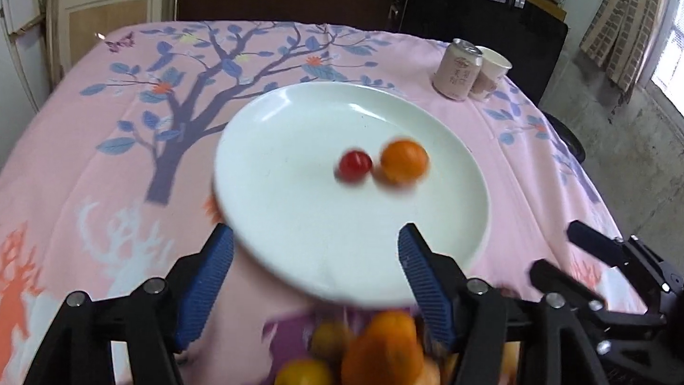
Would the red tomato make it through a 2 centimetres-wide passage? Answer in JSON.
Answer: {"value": false}
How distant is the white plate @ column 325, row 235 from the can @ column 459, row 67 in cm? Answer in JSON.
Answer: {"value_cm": 34.1}
